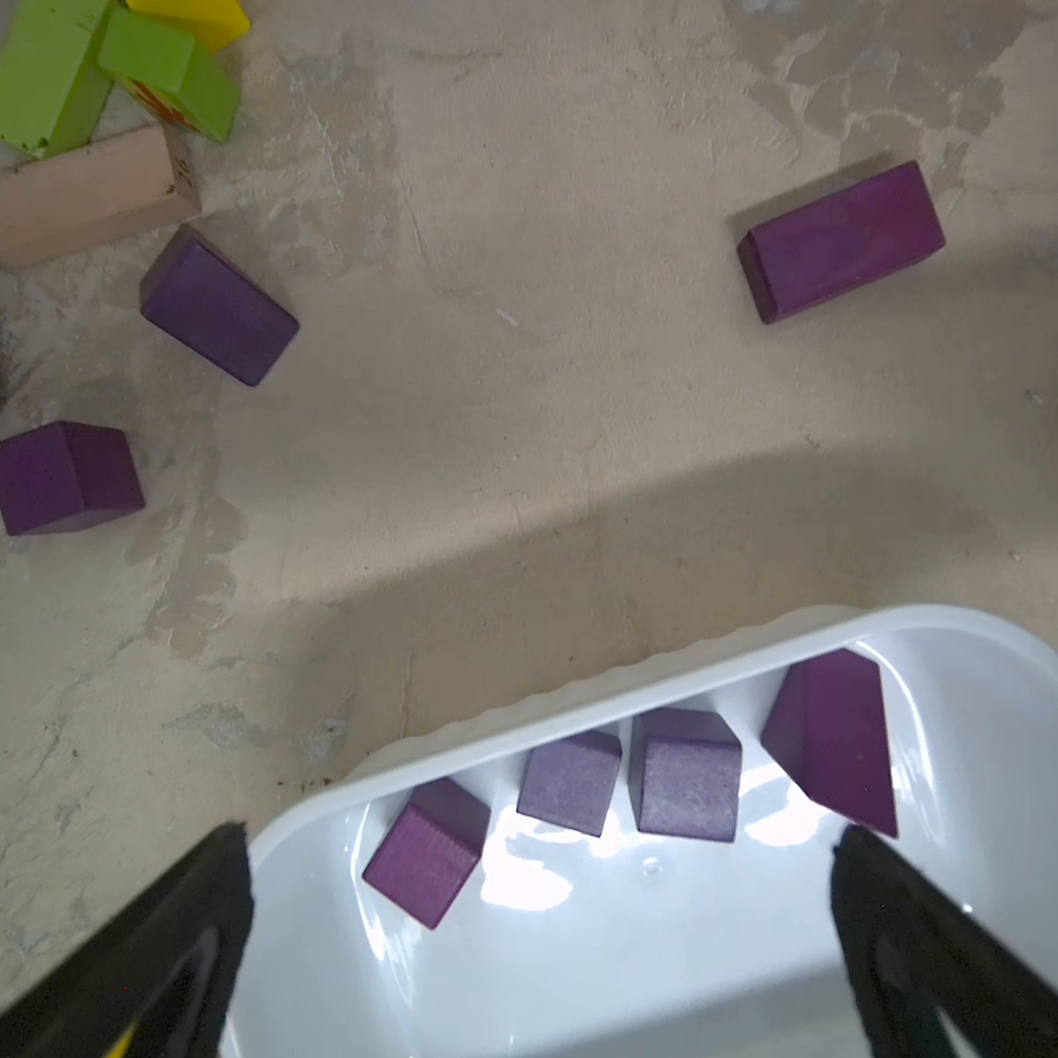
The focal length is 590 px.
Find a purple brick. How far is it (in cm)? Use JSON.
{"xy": [858, 233], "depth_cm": 19.6}
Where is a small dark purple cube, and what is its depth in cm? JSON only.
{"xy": [569, 779], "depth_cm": 20.1}
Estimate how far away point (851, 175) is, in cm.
21.0
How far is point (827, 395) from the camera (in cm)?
21.2
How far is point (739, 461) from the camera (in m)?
0.21
